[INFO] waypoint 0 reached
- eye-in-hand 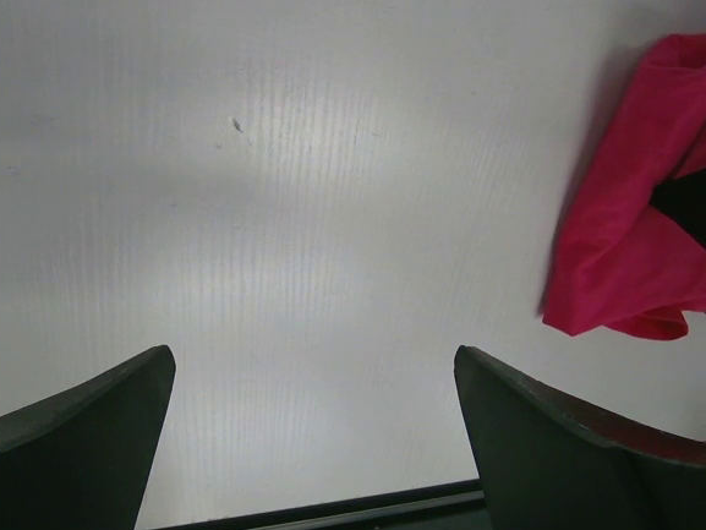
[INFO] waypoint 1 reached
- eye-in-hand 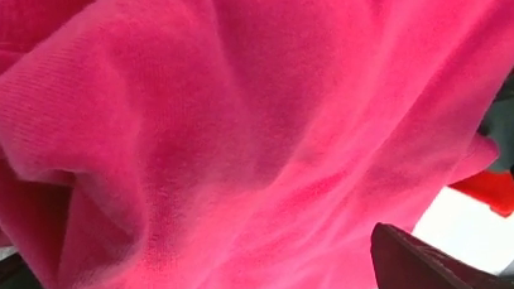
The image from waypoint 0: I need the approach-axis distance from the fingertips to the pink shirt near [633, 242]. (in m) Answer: Estimated 0.156 m.
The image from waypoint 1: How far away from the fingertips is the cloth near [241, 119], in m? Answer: Something like 0.056 m.
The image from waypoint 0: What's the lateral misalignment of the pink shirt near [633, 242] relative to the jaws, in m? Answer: 0.227 m right or so.
